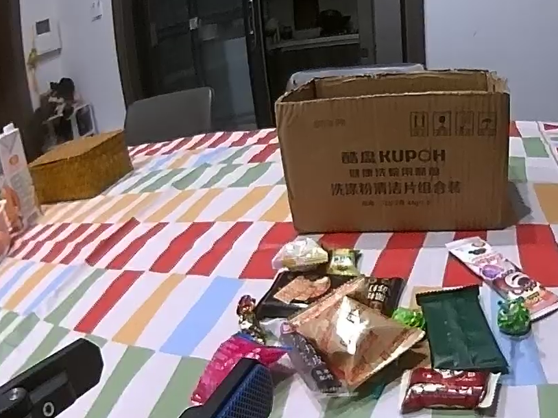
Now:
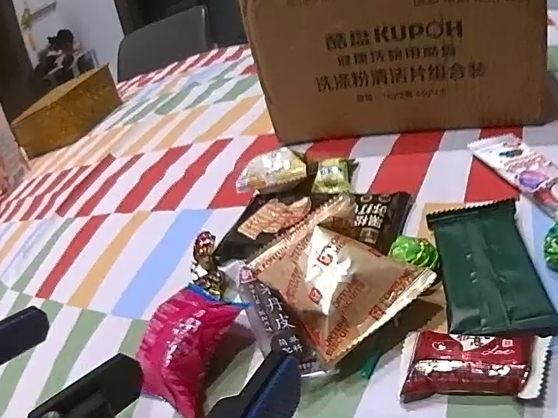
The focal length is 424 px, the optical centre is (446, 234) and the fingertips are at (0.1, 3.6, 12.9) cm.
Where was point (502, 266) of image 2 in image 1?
[469, 330]
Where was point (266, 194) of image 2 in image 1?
[294, 272]
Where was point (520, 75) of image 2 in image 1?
[486, 193]
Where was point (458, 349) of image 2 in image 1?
[439, 377]
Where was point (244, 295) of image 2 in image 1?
[284, 342]
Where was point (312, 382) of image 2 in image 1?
[339, 400]
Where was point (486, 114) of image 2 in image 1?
[459, 221]
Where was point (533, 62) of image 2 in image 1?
[496, 184]
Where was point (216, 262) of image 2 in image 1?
[258, 318]
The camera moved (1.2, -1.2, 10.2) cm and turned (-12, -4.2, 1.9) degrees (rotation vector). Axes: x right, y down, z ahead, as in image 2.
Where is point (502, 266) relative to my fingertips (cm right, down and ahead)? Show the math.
Same point in image 1: (469, 330)
Lens distortion: small
Corrected for the turn = (469, 330) rotated by (12, 4.2, -1.9) degrees = (501, 239)
Disparity in y = 239 - 266 = -27 px
Pixels from centre = 239 - 234 = 5 px
Depth = (focal length * move down - pixels from centre * move ahead) / disparity = (424 * (-1.2) - 5 * 10.2) / (-27) = (-508.8 - 51) / (-27) = -559.8 / (-27) = 20.7 cm
Right of the camera = (x - centre x) * depth / focal length = (502 - 446) * 20.7 / 424 = 2.7 cm
Down from the camera = (y - centre y) * depth / focal length = (266 - 234) * 20.7 / 424 = 1.6 cm
Offset = (right, down, depth) - fingertips = (2.7, 1.6, 20.7) - (0.1, 3.6, 12.9) = (2.6, -2.0, 7.8) cm
Between the fingers? no
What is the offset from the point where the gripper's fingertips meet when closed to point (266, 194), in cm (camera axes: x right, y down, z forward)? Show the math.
Same point in image 1: (294, 272)
Lens distortion: large, but it has little effect on this depth
Corrected for the turn = (294, 272) rotated by (12, 4.2, -1.9) degrees = (328, 187)
Disparity in x = 328 - 266 = 62 px
Pixels from centre = 328 - 446 = -118 px
Depth = (focal length * move right - pixels from centre * move ahead) / disparity = (424 * 1.2 - (-118) * 10.2) / 62 = (508.8 - (-1203.6)) / 62 = 1712.4 / 62 = 27.6 cm
Right of the camera ≈ -12.6 cm
Down from the camera ≈ -2.8 cm
Offset = (right, down, depth) - fingertips = (-12.6, -2.8, 27.6) - (0.1, 3.6, 12.9) = (-12.7, -6.4, 14.7) cm
Between the fingers? no
